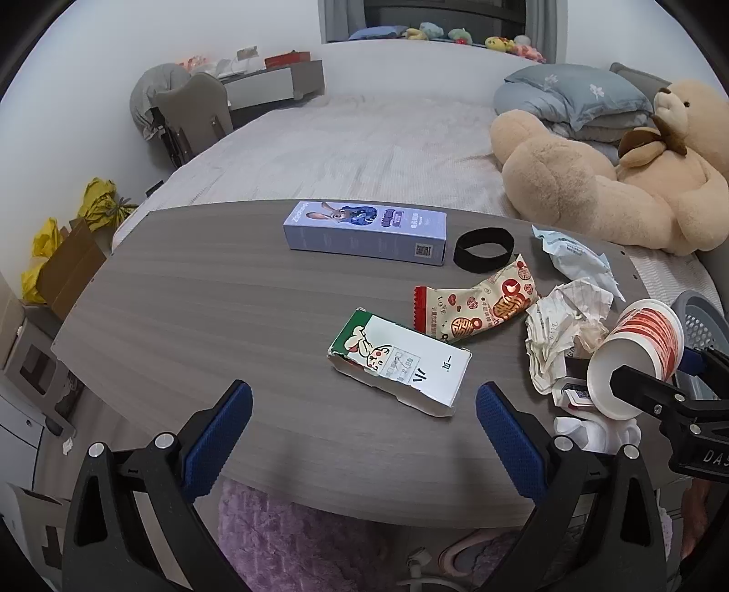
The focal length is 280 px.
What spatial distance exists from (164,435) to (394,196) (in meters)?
0.53

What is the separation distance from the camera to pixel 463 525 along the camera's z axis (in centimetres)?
11.7

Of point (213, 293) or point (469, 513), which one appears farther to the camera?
point (213, 293)

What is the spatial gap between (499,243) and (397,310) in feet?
0.46

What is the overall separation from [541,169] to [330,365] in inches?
15.98

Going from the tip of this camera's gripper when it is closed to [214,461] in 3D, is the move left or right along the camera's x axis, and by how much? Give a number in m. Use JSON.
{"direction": "left", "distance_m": 0.048}

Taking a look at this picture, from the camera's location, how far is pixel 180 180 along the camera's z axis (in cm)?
69.7

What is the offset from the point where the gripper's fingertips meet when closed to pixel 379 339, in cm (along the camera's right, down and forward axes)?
(0.9, -1.4, 3.9)

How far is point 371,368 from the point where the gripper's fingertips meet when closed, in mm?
29

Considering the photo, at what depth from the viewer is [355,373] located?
17.4cm

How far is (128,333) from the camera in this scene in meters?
0.21

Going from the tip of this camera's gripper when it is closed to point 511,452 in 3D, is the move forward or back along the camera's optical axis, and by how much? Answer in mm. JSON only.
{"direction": "back", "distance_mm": 54}

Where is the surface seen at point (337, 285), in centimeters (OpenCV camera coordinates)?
(-2.4, -1.7, 23.8)

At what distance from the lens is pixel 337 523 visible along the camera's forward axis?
22.4 cm

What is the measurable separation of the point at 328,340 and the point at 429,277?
10.4 centimetres

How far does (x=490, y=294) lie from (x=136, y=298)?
369mm

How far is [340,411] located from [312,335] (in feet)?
0.21

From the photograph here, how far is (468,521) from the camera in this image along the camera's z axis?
0.388 feet

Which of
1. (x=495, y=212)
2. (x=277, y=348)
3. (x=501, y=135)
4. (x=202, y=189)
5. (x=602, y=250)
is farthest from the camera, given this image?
(x=202, y=189)

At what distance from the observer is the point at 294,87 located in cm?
106.2

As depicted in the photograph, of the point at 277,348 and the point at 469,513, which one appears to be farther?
the point at 277,348

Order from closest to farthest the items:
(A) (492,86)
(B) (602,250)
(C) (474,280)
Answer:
(C) (474,280)
(B) (602,250)
(A) (492,86)

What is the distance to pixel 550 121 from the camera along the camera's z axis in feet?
2.44

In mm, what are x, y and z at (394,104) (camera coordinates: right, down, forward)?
(145, -996, 1123)

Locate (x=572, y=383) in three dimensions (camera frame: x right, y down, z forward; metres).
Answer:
(0.147, 0.056, 0.152)

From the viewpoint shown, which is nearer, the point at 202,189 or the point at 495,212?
the point at 495,212

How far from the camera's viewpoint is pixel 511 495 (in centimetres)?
12.4
